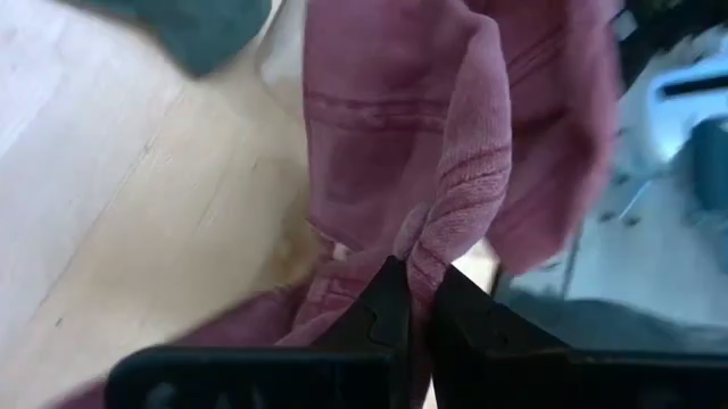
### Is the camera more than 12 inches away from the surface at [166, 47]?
No.

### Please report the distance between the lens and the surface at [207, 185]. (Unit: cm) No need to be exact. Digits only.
23

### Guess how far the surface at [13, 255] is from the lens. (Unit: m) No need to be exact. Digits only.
0.17

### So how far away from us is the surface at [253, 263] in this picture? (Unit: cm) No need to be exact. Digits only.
24

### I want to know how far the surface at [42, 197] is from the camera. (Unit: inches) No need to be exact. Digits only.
7

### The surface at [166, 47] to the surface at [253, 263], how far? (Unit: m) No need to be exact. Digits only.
0.14

